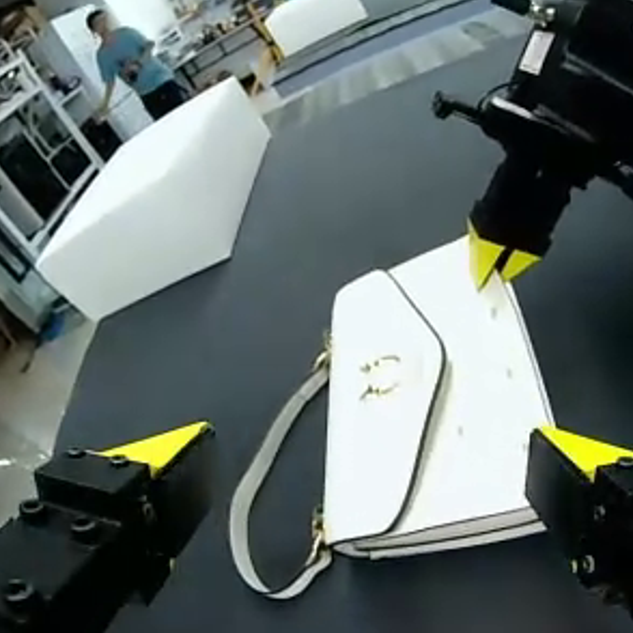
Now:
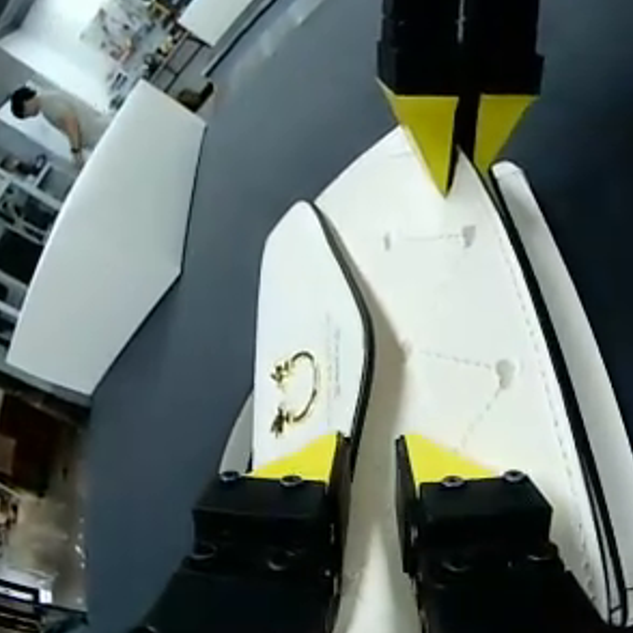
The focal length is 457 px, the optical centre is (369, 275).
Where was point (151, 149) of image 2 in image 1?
[227, 143]
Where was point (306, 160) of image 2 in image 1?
[366, 216]
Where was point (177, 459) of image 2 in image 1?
[195, 397]
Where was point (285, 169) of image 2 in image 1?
[346, 214]
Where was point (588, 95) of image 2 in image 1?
[573, 256]
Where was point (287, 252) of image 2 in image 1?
[365, 286]
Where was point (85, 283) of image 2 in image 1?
[143, 232]
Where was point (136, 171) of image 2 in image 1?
[214, 158]
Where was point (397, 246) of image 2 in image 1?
[440, 308]
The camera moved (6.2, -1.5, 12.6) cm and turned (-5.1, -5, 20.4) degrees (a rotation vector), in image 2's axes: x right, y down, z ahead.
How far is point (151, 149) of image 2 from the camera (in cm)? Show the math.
Match in image 1: (227, 143)
Lens distortion: too large to triangulate
Depth ≈ 56.3 cm
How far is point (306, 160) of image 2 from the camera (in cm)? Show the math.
Match in image 1: (366, 216)
Lens distortion: small
Without the rotation = (366, 216) rotated by (5.1, 5, -20.4) degrees = (377, 173)
Parallax in x = 377 − 306 = 71 px
Pixels from centre = 377 − 369 = 8 px
Depth = (focal length × move right − pixels from centre × move ahead) ÷ parallax = (457 × 6.2 − 8 × 12.6) ÷ 71 = (2833.4 − 100.8) ÷ 71 = 2732.6 ÷ 71 = 38.5 cm
